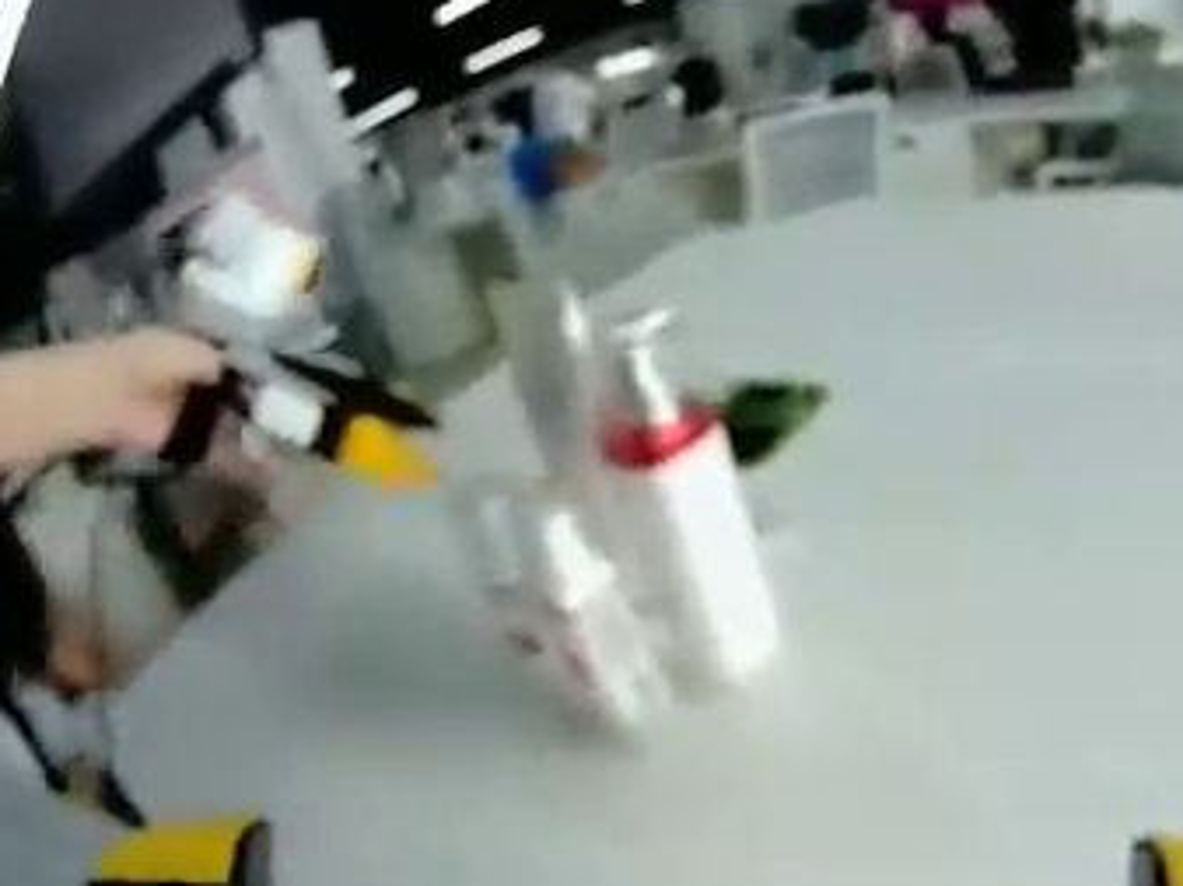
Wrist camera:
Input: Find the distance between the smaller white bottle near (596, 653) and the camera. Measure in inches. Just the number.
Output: 10.8
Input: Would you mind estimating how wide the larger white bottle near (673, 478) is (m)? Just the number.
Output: 0.049
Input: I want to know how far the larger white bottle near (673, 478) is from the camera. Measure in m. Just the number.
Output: 0.265
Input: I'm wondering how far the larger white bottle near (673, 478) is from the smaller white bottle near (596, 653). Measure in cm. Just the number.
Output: 7.3
